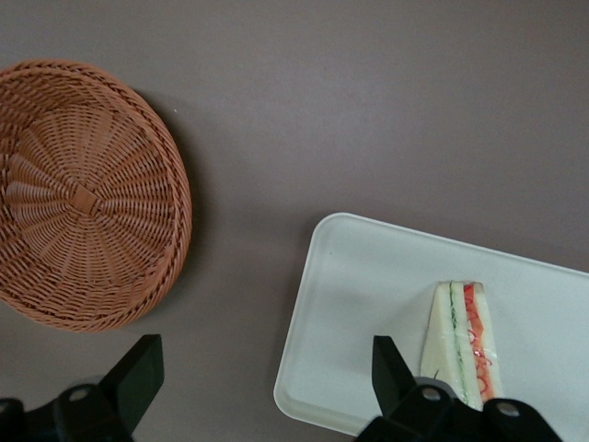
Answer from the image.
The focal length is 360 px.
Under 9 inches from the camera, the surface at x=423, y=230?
No
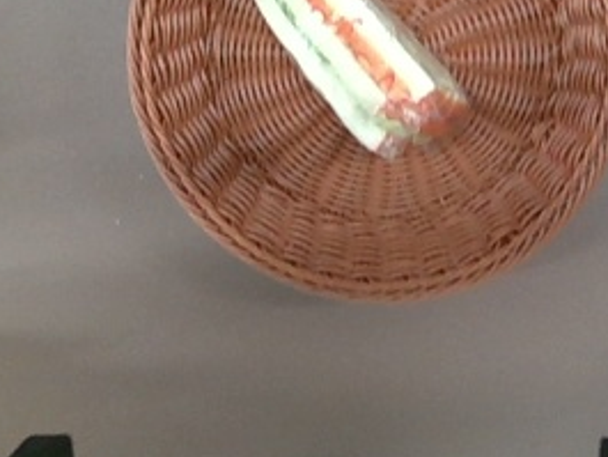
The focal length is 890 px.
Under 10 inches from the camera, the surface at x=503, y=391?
No
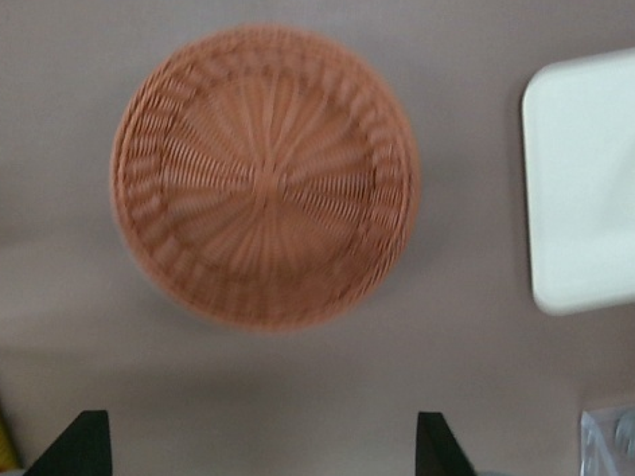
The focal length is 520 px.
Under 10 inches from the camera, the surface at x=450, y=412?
No
